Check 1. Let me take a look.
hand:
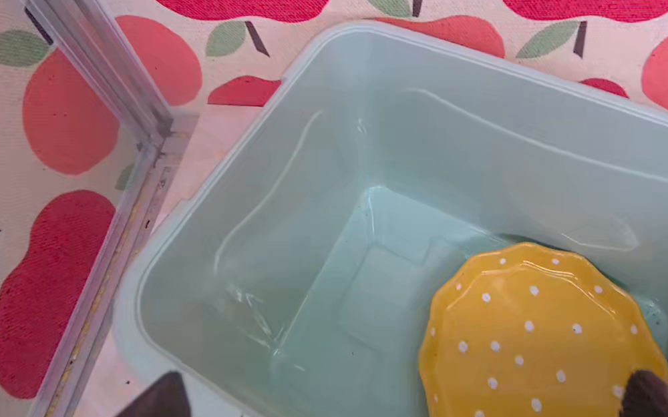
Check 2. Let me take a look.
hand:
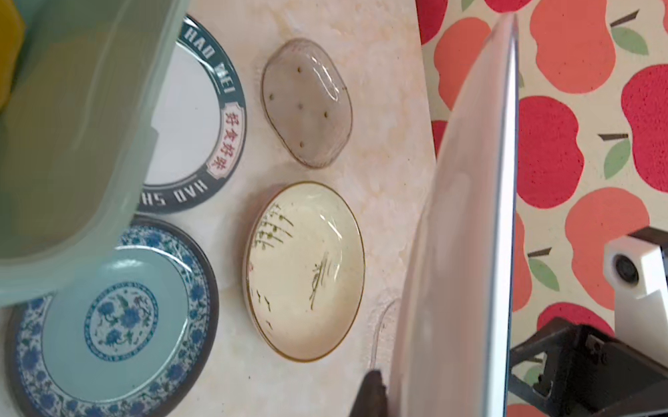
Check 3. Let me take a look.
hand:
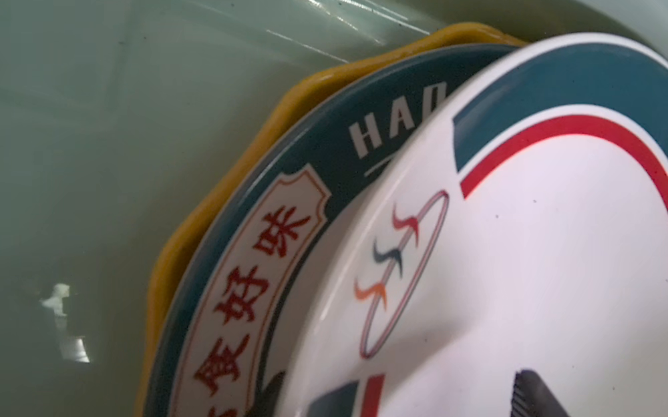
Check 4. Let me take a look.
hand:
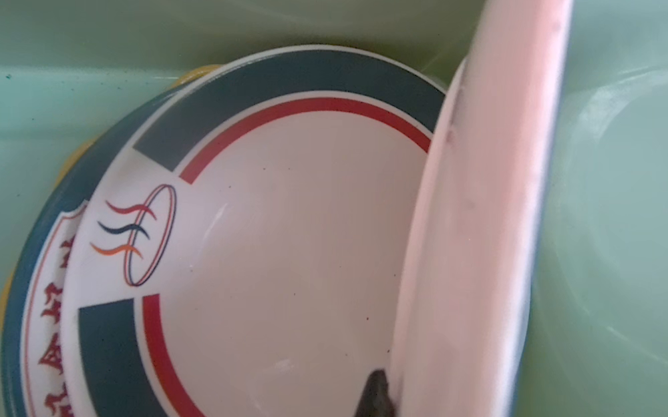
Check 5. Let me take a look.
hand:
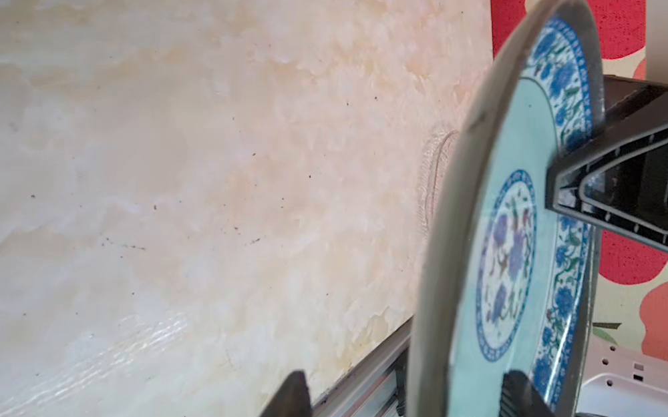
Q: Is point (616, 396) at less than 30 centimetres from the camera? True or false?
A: False
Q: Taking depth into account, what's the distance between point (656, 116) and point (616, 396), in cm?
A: 35.0 centimetres
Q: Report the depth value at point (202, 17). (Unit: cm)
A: 28.2 centimetres
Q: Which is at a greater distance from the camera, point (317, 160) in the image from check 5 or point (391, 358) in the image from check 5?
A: Point (391, 358) in the image from check 5
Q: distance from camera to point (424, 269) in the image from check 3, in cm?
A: 10.3 centimetres
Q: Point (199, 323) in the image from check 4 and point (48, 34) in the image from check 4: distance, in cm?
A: 11.1 centimetres
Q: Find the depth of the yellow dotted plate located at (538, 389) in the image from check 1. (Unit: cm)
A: 35.7 centimetres
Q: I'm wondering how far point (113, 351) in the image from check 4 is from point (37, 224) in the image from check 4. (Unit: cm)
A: 4.7 centimetres
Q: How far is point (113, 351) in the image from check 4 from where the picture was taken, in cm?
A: 17.4 centimetres
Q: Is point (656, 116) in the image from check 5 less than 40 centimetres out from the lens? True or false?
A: True
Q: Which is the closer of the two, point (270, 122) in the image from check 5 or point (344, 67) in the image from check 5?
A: Point (270, 122) in the image from check 5
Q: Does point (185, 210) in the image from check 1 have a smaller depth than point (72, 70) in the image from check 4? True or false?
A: False
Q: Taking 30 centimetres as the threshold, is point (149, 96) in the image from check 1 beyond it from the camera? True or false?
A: True
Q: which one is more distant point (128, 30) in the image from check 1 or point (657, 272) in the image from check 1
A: Point (128, 30) in the image from check 1
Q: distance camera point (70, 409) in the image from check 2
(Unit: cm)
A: 37.1 centimetres
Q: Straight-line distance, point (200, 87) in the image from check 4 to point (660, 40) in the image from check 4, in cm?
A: 16.2 centimetres
